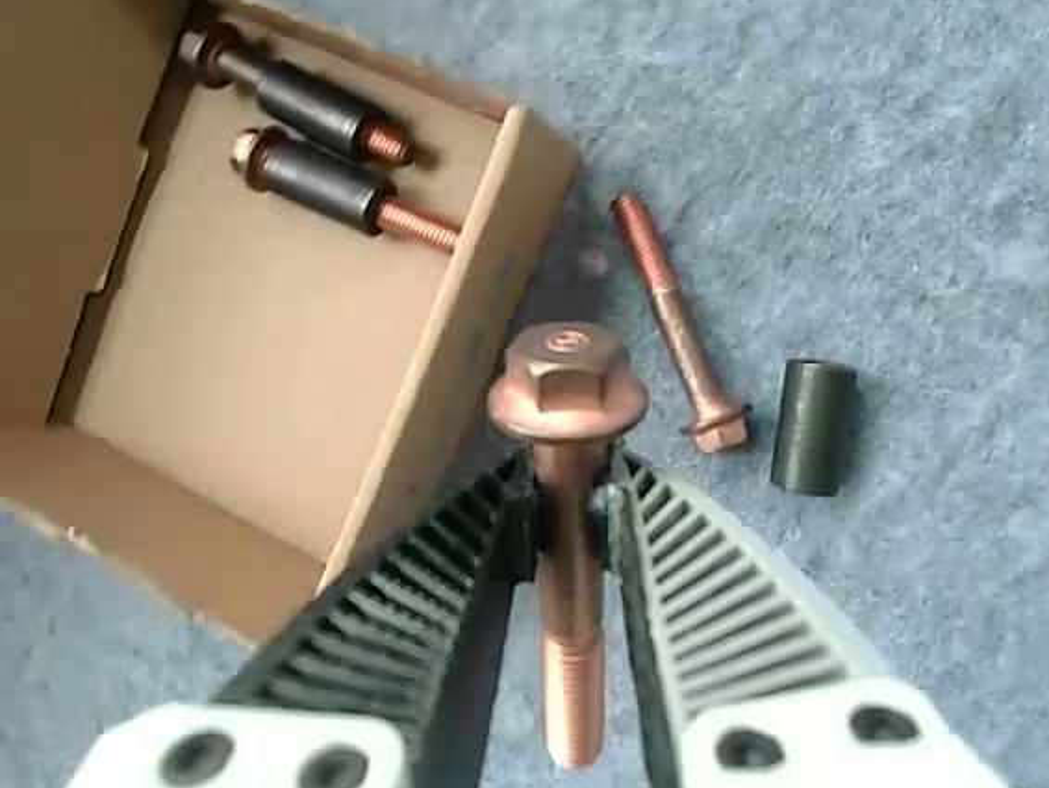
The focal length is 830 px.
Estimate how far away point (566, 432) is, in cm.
11.4
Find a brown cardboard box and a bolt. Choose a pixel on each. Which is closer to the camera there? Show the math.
Brown cardboard box: at (241, 377), depth ≈ 26.2 cm
Bolt: at (718, 427), depth ≈ 21.8 cm
Depths: 21.8 < 26.2
Closer: bolt
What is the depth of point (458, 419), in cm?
23.3
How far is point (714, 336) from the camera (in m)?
0.23
